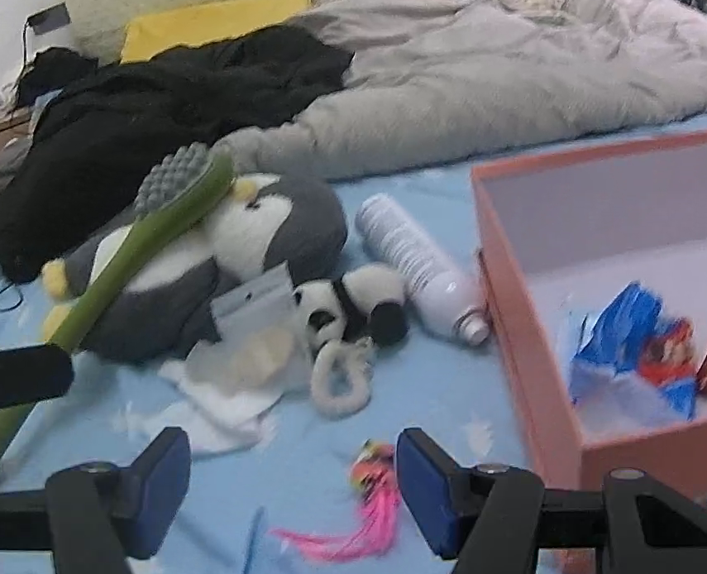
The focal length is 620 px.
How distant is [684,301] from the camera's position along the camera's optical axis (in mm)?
495

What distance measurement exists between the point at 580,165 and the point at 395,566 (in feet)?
1.249

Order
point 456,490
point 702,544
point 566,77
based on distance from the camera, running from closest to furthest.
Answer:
point 702,544
point 456,490
point 566,77

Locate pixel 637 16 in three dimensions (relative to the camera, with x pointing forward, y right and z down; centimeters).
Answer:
(106.9, 58.7, -54.6)

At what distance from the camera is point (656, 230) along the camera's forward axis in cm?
55.9

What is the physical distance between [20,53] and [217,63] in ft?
4.620

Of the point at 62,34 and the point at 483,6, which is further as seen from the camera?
the point at 62,34

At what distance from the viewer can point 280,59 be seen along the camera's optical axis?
3.503ft

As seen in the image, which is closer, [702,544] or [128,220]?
[702,544]

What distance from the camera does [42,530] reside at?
3.05 inches

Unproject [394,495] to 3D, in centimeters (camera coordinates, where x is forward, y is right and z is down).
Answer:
(37.3, 2.7, 13.2)

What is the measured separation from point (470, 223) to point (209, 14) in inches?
60.84

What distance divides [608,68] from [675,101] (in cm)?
12.7

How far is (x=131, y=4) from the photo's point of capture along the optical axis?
188.9cm

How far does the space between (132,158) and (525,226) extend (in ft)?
1.669

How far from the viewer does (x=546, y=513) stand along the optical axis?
0.285ft

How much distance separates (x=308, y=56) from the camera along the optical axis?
3.519 feet

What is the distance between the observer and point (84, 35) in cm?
194.2

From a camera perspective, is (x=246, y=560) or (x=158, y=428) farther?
(x=158, y=428)

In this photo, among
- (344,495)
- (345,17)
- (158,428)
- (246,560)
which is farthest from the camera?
(345,17)

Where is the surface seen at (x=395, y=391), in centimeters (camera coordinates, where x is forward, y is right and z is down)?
(48.7, 3.4, 8.3)

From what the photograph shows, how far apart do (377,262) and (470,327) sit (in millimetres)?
185

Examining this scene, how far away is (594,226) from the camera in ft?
1.837
